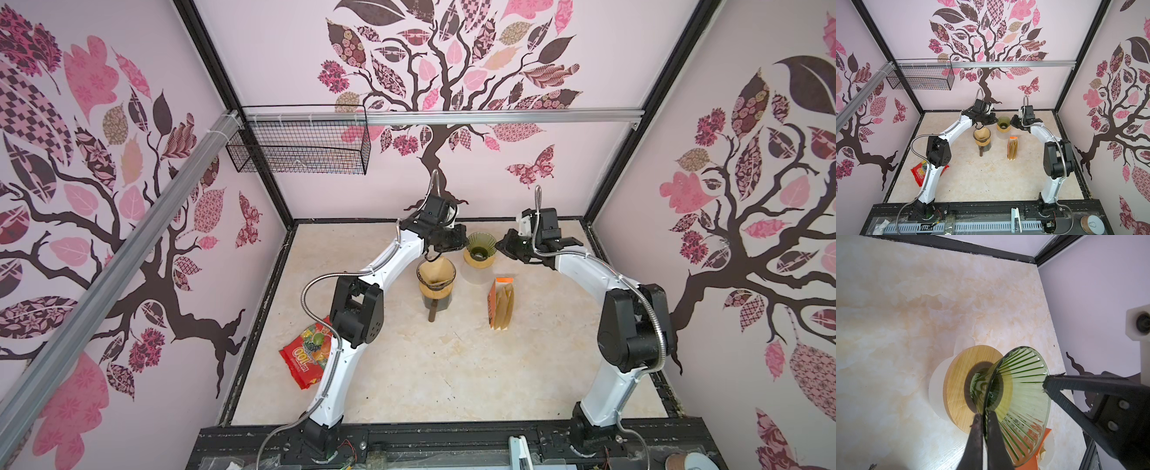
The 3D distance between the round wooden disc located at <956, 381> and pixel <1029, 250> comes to 53.7 cm.
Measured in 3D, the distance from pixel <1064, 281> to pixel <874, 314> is 59.6 cm.
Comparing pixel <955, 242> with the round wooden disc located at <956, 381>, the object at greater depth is pixel <955, 242>.
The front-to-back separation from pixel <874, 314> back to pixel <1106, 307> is 28.5 cm.
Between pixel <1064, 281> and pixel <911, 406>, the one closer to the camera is pixel <911, 406>.
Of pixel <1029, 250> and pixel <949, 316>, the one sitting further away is pixel <1029, 250>.
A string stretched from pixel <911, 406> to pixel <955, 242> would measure 33.2 cm.
